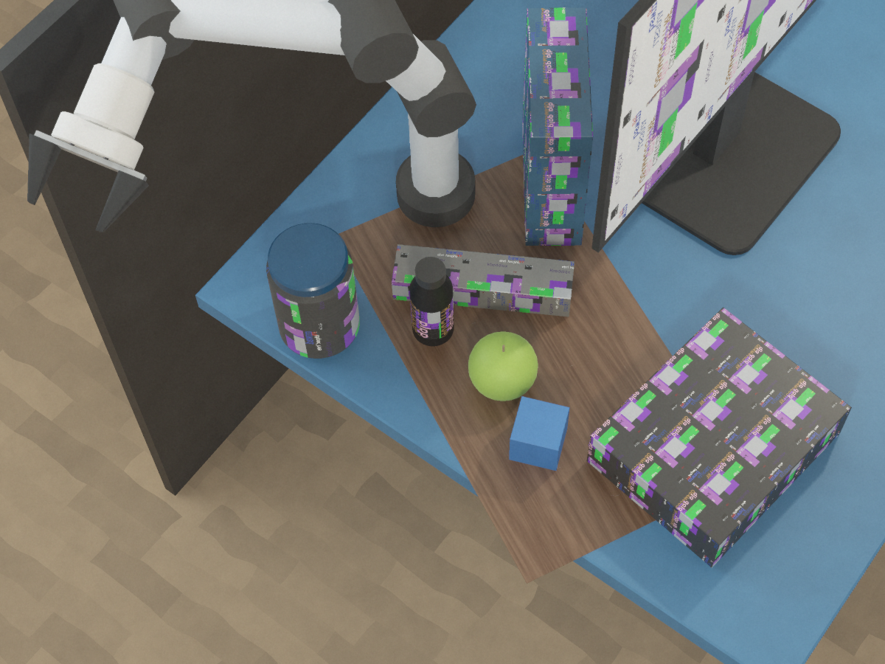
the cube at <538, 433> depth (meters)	1.56
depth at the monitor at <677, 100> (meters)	1.48
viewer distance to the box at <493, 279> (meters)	1.66
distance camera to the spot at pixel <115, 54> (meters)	1.52
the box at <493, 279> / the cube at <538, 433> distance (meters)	0.18
